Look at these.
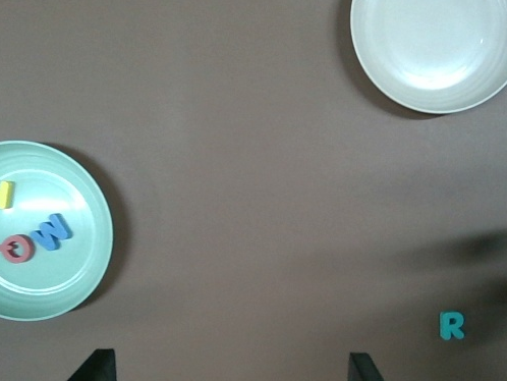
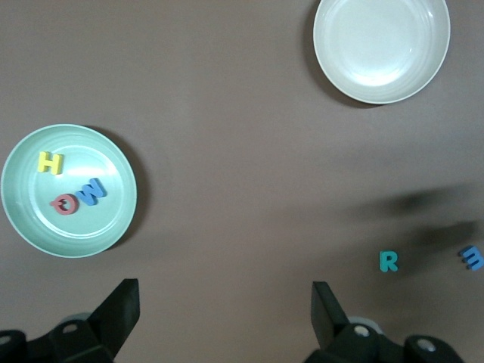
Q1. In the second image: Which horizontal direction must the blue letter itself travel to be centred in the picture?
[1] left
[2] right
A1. [1]

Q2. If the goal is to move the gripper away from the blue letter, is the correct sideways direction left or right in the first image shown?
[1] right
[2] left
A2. [2]

